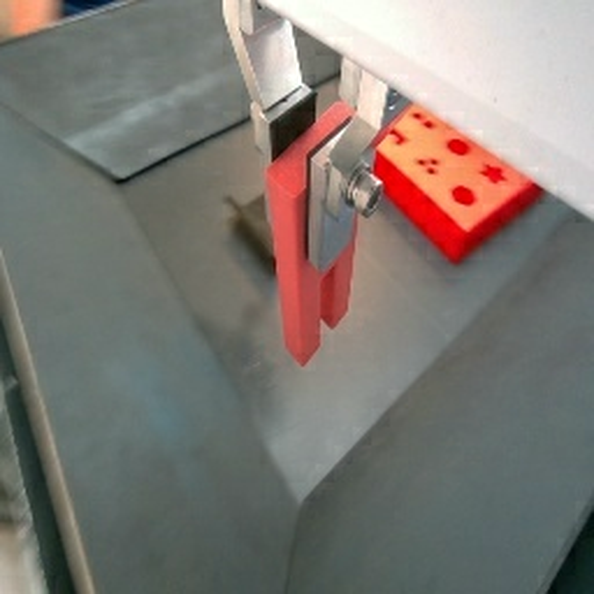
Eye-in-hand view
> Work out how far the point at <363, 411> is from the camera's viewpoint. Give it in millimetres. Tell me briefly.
Estimated at 414 mm.
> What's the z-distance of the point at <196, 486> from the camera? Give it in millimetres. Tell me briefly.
293 mm from the camera.
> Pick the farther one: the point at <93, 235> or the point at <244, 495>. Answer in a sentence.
The point at <93, 235> is the farther one.
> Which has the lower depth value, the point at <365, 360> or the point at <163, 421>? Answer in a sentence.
The point at <163, 421> is closer to the camera.
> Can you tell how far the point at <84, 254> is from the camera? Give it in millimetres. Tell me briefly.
413 mm or so.
